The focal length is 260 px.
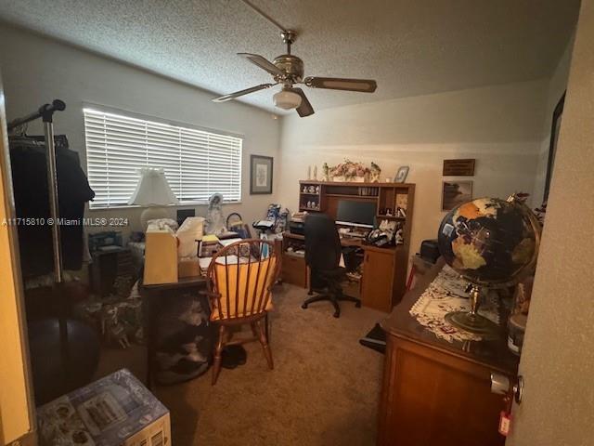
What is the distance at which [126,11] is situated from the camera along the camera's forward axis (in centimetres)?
163

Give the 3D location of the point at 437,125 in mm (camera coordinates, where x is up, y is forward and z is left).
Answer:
(1054, 2850, -1528)

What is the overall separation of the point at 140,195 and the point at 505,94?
11.5 ft

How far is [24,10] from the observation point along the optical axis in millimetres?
1665

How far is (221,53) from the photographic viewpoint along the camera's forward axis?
2.13 meters

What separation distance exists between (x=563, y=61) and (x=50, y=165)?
127 inches

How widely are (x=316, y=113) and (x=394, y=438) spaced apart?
356 centimetres

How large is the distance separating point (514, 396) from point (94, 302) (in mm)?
2635

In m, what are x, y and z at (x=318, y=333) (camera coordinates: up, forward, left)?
(-1.01, 2.42, -0.20)

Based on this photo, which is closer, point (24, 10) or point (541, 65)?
point (24, 10)

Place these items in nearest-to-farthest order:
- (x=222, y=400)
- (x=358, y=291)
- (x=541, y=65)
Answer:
(x=222, y=400) → (x=541, y=65) → (x=358, y=291)

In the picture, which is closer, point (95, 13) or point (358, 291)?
point (95, 13)

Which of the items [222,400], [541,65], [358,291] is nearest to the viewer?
[222,400]

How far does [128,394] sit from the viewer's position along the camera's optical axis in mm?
1080

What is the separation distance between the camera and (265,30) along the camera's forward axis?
5.85 feet

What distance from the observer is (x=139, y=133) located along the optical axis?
2.62 m

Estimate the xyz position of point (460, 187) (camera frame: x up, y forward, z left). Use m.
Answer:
(0.38, 2.77, -1.73)

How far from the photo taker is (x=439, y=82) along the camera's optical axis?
2.53 metres

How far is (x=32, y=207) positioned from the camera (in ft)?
5.12

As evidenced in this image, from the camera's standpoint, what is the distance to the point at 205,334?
1900 millimetres

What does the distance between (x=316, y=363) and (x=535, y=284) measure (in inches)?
67.2

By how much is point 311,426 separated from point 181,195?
260cm

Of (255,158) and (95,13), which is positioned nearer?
(95,13)
